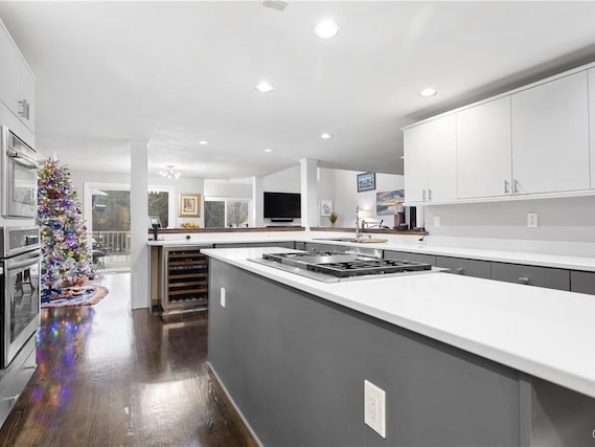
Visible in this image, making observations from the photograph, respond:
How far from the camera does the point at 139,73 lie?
2.69 metres

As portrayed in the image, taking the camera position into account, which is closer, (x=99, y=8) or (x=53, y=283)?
(x=99, y=8)

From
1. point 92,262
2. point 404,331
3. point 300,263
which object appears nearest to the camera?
point 404,331

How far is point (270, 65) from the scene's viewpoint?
2.55 meters

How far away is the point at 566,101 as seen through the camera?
7.75 feet

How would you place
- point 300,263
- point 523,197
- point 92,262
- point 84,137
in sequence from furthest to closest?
point 92,262 → point 84,137 → point 523,197 → point 300,263

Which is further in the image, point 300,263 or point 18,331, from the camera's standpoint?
point 18,331

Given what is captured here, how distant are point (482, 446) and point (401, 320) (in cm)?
28

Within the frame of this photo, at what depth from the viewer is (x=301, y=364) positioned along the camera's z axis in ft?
4.45

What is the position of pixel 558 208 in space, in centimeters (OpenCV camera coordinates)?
(207, -12, 271)

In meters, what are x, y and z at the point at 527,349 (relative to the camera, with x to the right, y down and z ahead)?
(0.40, 0.22, 0.60)

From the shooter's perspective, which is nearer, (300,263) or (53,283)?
(300,263)

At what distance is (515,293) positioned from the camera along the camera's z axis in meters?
1.07

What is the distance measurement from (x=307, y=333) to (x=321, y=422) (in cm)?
30

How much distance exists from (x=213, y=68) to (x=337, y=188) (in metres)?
8.29

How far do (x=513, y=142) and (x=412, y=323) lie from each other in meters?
2.54

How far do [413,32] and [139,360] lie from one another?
3097 mm

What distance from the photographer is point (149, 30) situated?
2101 millimetres

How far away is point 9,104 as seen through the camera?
6.62 feet

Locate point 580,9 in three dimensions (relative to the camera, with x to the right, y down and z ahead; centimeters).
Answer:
(155, -117, 187)

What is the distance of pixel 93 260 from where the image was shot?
710 centimetres

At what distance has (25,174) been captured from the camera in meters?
2.26

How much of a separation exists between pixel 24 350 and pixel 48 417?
0.53 m
